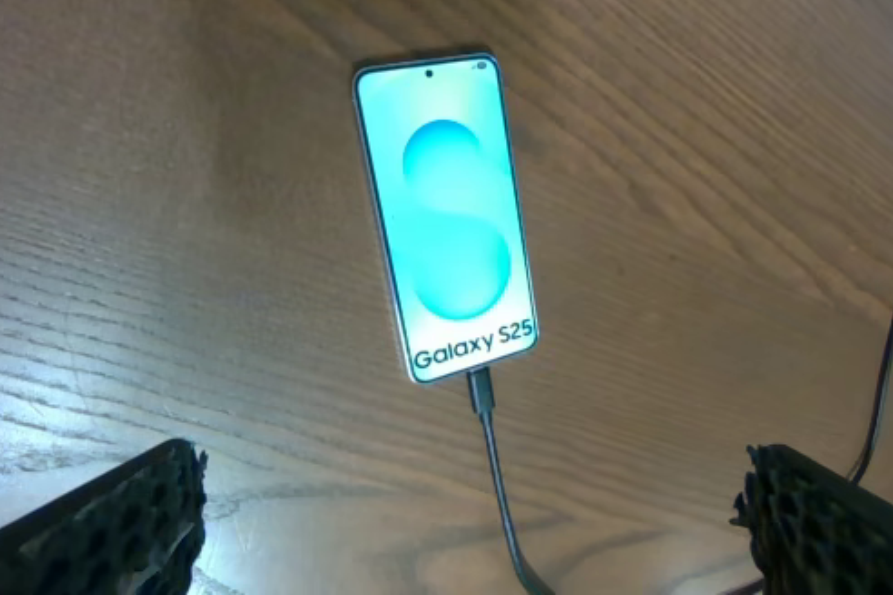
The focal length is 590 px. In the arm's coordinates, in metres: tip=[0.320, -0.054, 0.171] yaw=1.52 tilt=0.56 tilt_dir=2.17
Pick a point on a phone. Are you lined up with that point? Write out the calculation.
Phone: at (429, 102)
Going straight down, the gripper lands at: (283, 299)
Error right in the picture ≈ 0.064 m
Error up in the picture ≈ 0.085 m
Picture right, in the arm's axes = (cos(yaw), sin(yaw)) = (cos(1.52), sin(1.52)) = (0.051, 0.999)
Picture up, in the arm's axes = (-sin(yaw), cos(yaw)) = (-0.999, 0.051)
Move = error right × picture right + error up × picture up = 0.064 × (0.051, 0.999) + 0.085 × (-0.999, 0.051) = (-0.082, 0.068) m
Goal = tip + move = (0.320, -0.054) + (-0.082, 0.068) = (0.238, 0.014) m
Length of the move = √((-0.082)² + 0.068²) = 0.107 m
Lined up (within 0.02 m)? 0.107 ≥ 0.02, so no
